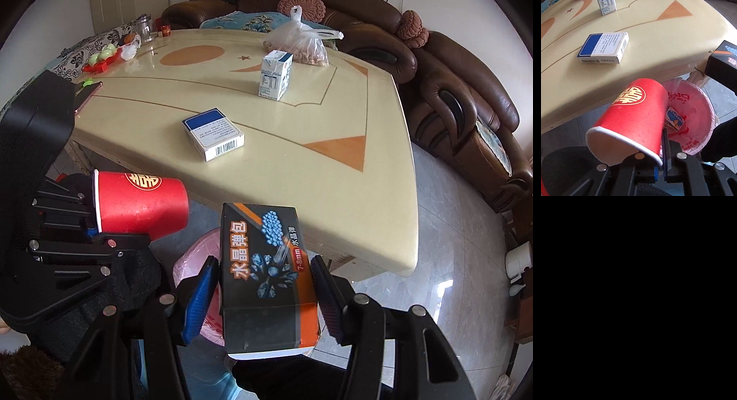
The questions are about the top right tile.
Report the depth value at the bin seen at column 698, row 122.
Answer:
About 42.4 centimetres from the camera.
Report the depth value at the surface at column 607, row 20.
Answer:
About 25.6 centimetres from the camera.
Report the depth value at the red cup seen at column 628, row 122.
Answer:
About 7.4 centimetres from the camera.
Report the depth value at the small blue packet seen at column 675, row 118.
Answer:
About 56.2 centimetres from the camera.
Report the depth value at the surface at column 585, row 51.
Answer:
About 19.6 centimetres from the camera.
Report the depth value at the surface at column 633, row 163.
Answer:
About 6.9 centimetres from the camera.
